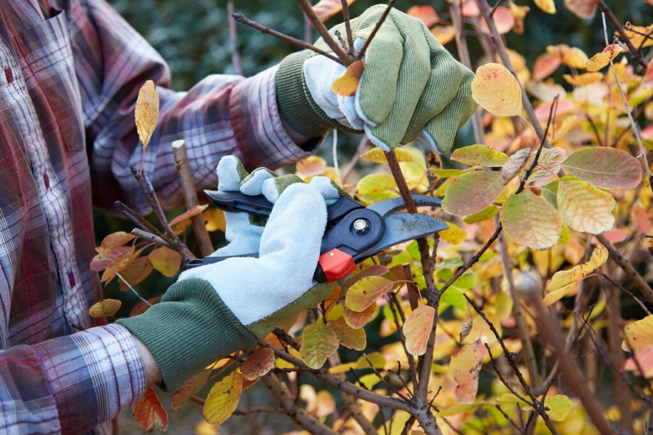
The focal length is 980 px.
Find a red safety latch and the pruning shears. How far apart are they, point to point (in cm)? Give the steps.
Red safety latch: pixel (336, 265), depth: about 75.6 cm
Pruning shears: pixel (342, 229), depth: about 78.5 cm
Offset in the image plane: about 2.7 cm
Depth offset = 78.5 - 75.6 = 2.9 cm
Total distance = sqrt(offset in the image plane^2 + depth offset^2) = sqrt(2.7^2 + 2.9^2) = 4.0 cm
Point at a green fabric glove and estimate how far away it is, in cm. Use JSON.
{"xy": [242, 280], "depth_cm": 74.8}
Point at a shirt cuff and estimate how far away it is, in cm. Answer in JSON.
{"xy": [92, 374], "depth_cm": 73.8}
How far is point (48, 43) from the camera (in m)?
0.914
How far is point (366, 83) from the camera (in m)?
0.713
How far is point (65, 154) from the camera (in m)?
0.927
